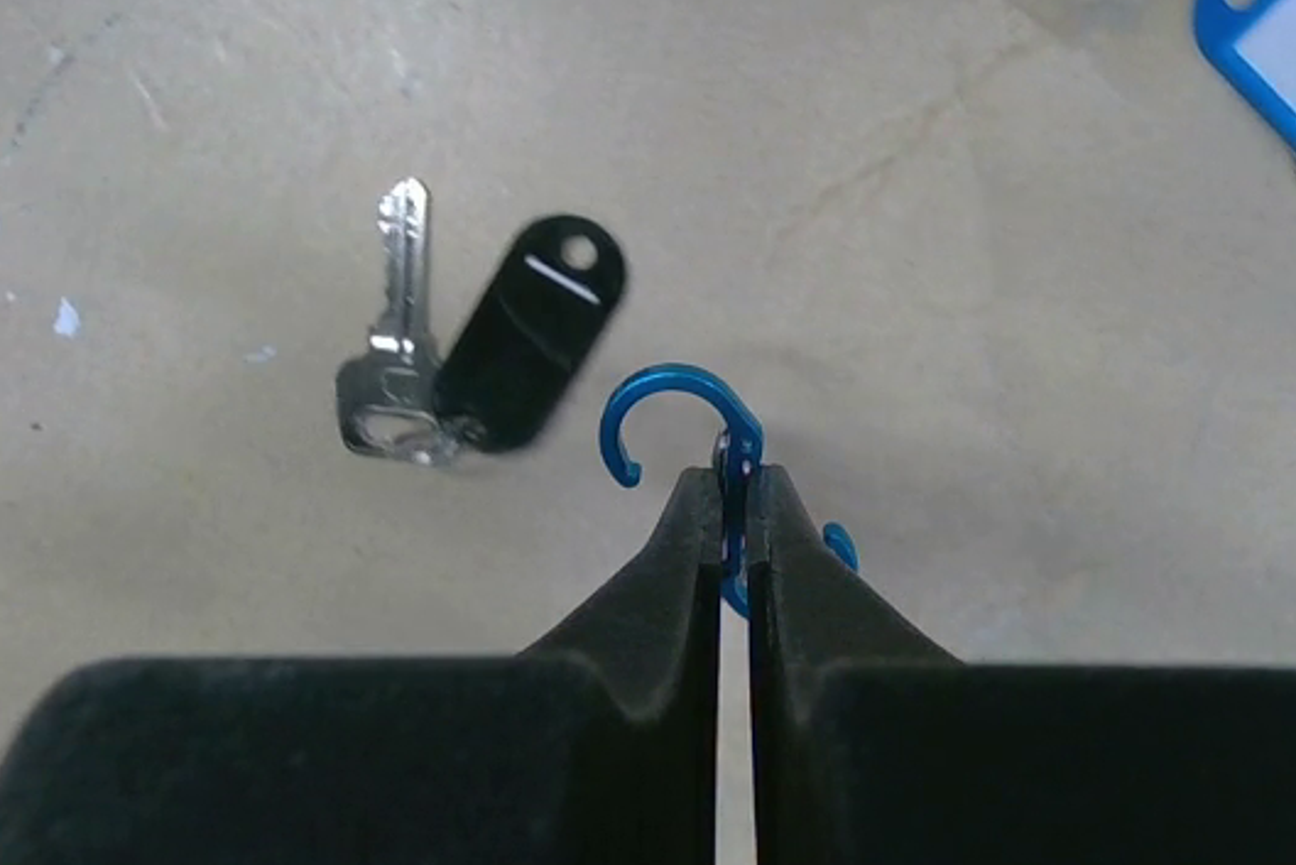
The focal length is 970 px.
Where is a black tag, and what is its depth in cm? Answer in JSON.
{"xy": [545, 309], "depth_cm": 17.7}
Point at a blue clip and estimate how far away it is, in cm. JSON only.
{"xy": [741, 444], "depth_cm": 14.3}
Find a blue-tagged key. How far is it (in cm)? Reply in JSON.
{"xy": [1280, 30], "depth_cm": 16.4}
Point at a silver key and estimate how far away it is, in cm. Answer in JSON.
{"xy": [388, 383], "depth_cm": 18.2}
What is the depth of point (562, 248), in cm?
17.5
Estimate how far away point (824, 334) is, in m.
0.180
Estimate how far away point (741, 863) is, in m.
0.208
